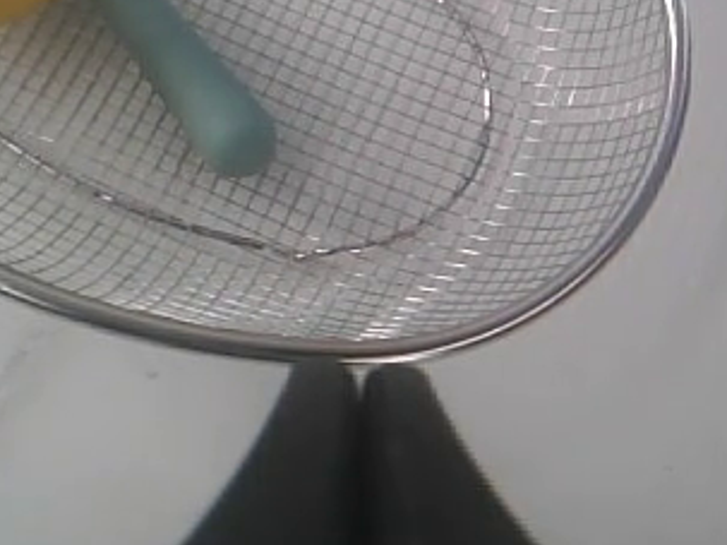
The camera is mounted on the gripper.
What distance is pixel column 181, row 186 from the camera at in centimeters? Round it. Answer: About 37 cm.
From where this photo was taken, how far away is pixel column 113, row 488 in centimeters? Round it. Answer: About 35 cm.
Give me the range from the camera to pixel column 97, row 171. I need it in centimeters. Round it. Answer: About 37 cm.
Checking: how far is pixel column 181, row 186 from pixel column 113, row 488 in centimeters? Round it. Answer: About 9 cm.
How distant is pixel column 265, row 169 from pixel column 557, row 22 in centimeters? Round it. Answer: About 10 cm.
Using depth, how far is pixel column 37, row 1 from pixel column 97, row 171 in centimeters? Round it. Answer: About 6 cm.
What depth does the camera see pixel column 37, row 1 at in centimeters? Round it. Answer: About 36 cm.
